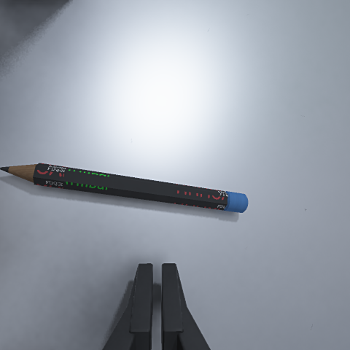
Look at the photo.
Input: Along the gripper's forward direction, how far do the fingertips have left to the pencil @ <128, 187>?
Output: 1.6 cm
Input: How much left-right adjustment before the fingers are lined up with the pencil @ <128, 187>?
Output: 1.3 cm to the left
